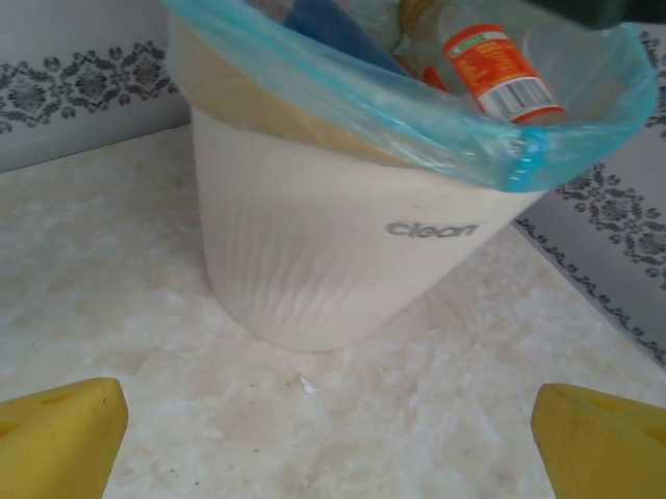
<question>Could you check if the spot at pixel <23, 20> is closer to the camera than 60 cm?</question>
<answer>yes</answer>
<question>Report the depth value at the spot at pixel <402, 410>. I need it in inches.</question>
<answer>That's 15.4 in.</answer>
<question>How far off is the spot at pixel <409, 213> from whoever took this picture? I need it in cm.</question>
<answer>Somewhere near 18.6 cm.</answer>
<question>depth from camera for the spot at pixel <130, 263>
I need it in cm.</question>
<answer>About 40.1 cm.</answer>
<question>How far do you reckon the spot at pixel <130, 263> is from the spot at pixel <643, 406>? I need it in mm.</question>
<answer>Around 411 mm, point to point.</answer>
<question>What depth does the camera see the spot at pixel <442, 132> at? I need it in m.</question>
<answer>Maybe 0.140 m.</answer>
